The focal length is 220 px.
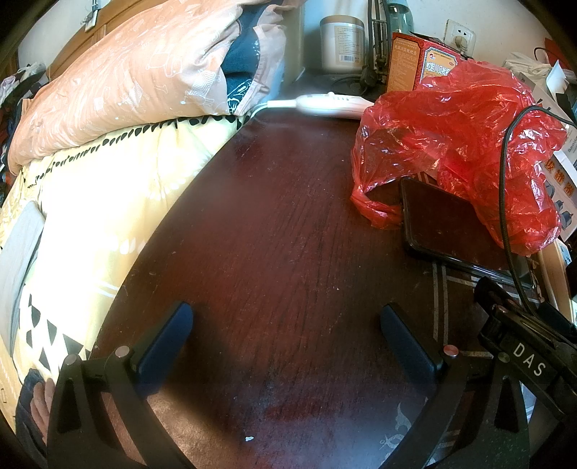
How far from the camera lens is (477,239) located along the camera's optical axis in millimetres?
126

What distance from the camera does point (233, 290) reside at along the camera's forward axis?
11.7 centimetres

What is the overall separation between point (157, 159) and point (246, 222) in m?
0.20

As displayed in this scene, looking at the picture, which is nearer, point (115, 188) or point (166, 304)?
point (166, 304)

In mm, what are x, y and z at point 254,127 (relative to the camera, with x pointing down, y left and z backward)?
(-136, 39, -237)

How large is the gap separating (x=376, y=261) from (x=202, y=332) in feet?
0.35

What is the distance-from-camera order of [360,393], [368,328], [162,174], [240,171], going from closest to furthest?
[360,393] < [368,328] < [240,171] < [162,174]

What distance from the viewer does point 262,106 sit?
264 mm

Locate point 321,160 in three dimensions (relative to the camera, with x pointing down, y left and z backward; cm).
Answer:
(-7.4, -3.1, -19.2)

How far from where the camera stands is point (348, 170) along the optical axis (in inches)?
7.19

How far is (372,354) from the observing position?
0.309ft

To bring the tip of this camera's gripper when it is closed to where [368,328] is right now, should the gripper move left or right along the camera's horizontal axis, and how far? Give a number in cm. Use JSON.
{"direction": "right", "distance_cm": 4.2}

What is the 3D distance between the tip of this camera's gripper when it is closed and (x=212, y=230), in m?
0.07

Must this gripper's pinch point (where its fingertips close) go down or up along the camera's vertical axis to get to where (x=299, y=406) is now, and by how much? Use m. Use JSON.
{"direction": "down", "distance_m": 0.040}

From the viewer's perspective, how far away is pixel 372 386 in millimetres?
84

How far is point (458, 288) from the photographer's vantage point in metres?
0.11

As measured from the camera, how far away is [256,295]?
4.55 inches

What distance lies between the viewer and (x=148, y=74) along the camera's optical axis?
18.4cm

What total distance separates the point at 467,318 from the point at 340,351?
0.285 feet

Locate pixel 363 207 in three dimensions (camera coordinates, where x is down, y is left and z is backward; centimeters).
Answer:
(-2.4, -5.4, -15.1)

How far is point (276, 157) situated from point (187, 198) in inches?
3.48

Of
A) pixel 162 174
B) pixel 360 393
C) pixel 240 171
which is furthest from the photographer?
pixel 162 174

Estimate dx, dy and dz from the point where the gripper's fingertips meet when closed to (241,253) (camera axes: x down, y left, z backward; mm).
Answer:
(-28, 27, -2)

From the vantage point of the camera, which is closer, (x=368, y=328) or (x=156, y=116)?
(x=368, y=328)

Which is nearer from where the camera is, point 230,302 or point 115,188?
point 230,302

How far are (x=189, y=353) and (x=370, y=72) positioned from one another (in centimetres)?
49.7

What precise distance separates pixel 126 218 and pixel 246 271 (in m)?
0.20
